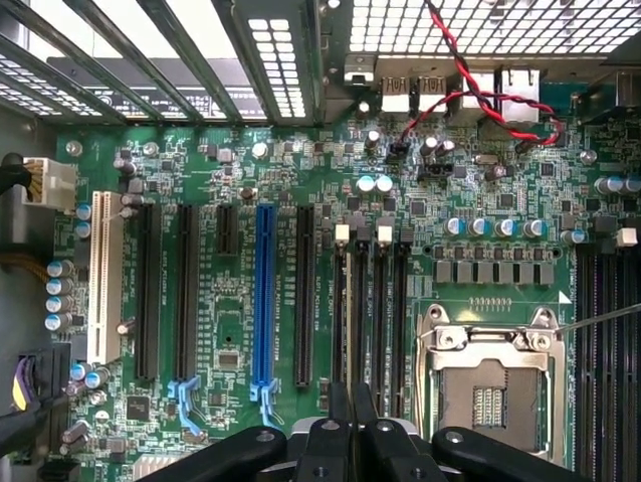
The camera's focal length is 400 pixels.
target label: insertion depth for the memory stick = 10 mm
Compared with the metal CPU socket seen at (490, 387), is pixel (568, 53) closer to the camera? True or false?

true

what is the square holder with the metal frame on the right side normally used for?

it's used to hold a cpu and connect it to the board.

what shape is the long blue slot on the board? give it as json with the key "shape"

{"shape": "rectangle"}

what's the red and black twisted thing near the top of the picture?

it's a pair of twisted wires.

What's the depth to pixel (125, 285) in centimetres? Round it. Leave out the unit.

21

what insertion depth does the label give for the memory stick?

the label gives an insertion depth of 10 mm.

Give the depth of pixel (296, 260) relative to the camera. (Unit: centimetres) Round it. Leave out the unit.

20

